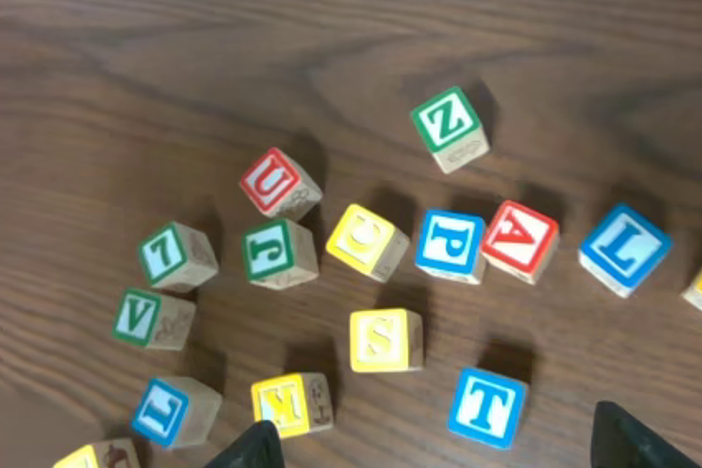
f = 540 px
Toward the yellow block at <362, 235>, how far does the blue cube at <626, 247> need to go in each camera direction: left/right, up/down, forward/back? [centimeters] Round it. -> 13 cm left, 1 cm up and 4 cm forward
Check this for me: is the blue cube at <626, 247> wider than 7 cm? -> no
